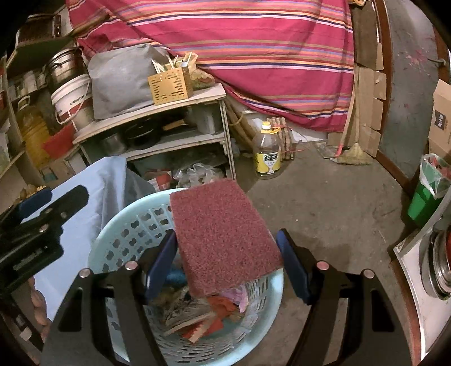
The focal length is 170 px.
The bottle located at [267, 144] — how wide is it in reality?
16.2 cm
Compare the bottle located at [267, 144] with the pale blue laundry-style basket: which one is closer to the camera?
the pale blue laundry-style basket
